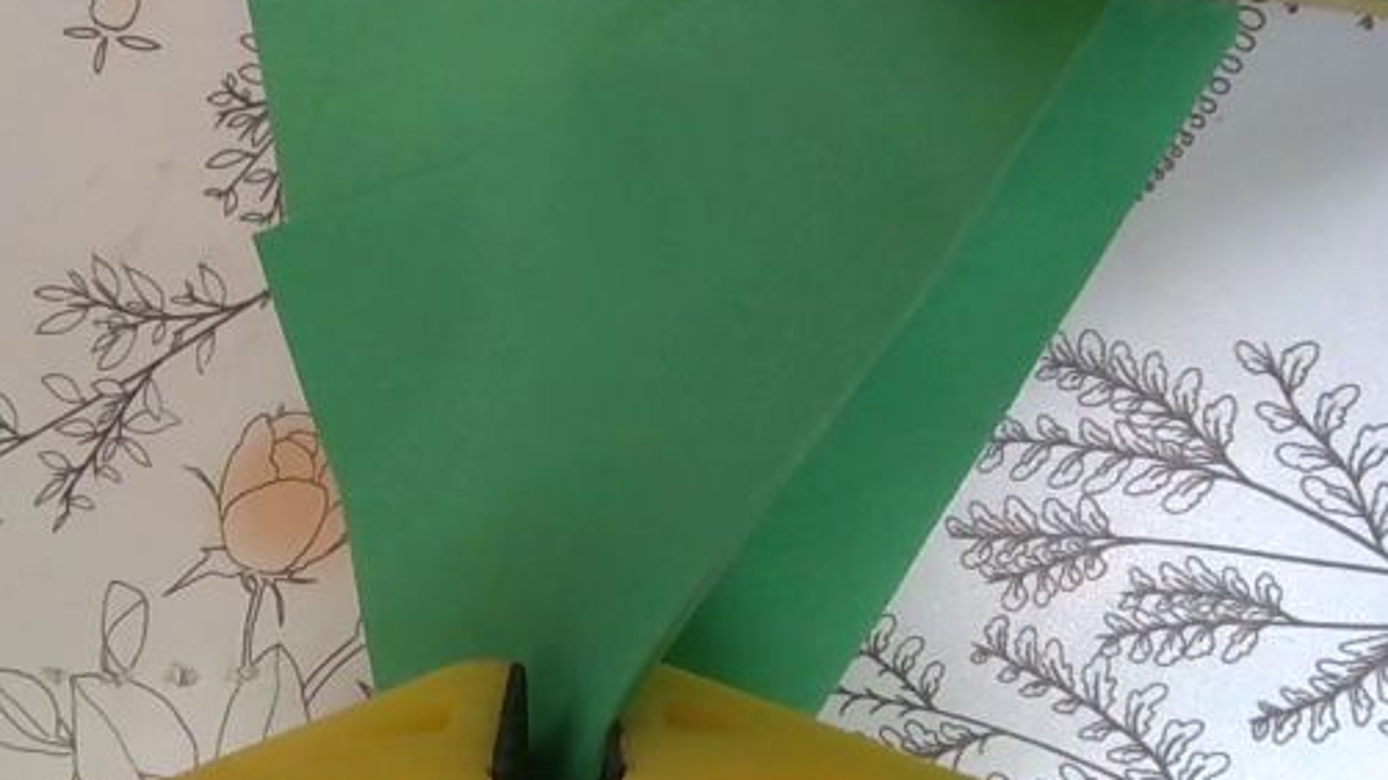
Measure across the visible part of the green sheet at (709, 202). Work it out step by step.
True size ≈ 9.2 cm
Edges: (266, 260), (1162, 143)
Size in the image = sqrt((1162 - 266)^2 + (260 - 143)^2) = 904 px
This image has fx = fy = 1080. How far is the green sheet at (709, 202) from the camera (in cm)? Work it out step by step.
Distance from the camera = focal length * true size / size in the image = 1080 * 9.2 / 904 = 11.0 cm
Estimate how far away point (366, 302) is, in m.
0.113
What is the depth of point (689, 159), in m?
0.104
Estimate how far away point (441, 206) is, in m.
0.111
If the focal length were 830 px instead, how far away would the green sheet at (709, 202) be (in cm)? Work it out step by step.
Distance from the camera = focal length * true size / size in the image = 830 * 9.2 / 904 = 8.4 cm
